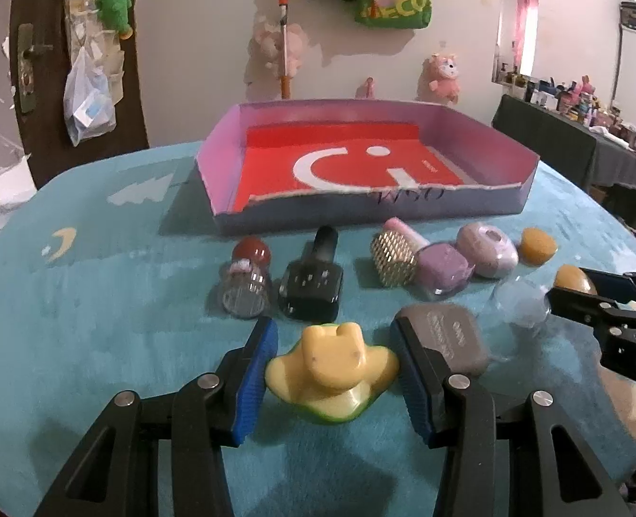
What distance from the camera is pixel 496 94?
3.927 ft

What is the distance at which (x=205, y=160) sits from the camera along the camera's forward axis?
0.21 m

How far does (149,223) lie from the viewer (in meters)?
0.25

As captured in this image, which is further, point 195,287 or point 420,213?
point 420,213

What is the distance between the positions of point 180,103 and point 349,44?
0.81 meters

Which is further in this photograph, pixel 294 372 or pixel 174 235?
pixel 174 235

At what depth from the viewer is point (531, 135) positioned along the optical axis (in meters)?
1.04

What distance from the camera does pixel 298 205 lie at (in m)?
0.21

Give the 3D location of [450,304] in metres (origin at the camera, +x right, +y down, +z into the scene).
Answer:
(0.074, 0.027, 0.152)

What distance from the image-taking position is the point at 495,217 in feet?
0.84

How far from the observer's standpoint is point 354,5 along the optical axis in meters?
0.90

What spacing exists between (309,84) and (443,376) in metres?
1.32

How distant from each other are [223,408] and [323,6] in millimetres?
1370

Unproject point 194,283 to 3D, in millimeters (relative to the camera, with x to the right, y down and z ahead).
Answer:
(-86, 17, 192)

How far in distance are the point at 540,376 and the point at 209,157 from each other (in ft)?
0.93

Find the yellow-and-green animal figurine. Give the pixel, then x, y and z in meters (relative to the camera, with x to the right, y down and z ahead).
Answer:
[332, 370], at (0.004, 0.034, 0.085)

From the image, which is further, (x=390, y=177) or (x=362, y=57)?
(x=362, y=57)

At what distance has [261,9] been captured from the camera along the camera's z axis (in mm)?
885
